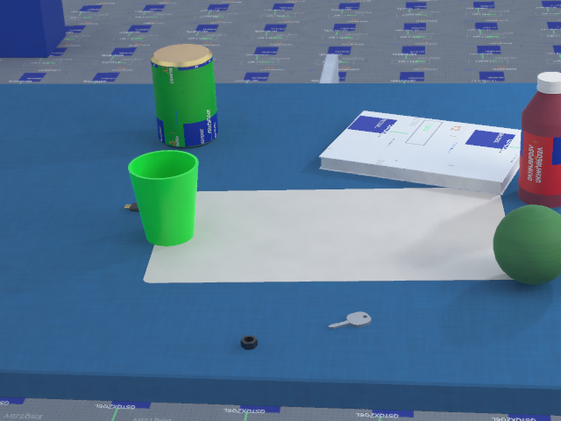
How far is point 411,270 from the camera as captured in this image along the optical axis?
1157 mm

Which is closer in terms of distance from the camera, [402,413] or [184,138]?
[184,138]

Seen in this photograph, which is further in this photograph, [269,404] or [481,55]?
[481,55]

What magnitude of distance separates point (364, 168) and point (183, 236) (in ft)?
0.80

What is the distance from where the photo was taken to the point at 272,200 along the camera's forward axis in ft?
4.29

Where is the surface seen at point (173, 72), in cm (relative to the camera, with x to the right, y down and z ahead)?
(-12.5, -16.1, 139.9)

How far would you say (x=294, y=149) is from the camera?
4.690ft

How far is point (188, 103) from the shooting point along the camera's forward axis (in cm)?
141.6

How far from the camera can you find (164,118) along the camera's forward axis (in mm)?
1434

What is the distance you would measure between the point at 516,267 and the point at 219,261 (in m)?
0.29

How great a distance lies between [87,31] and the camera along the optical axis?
4.66 meters

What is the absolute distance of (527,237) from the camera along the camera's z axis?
3.548 feet

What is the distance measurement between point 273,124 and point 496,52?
287.4cm

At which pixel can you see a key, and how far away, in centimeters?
(353, 320), 107.6 centimeters

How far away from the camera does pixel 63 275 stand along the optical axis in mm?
1180

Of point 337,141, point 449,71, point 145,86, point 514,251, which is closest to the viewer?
point 514,251

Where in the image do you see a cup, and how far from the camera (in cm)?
(166,196), 119.0 cm

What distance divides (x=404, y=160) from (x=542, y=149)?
17.3cm

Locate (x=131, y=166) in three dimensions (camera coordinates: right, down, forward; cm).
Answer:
(-15.1, -4.5, 121.5)
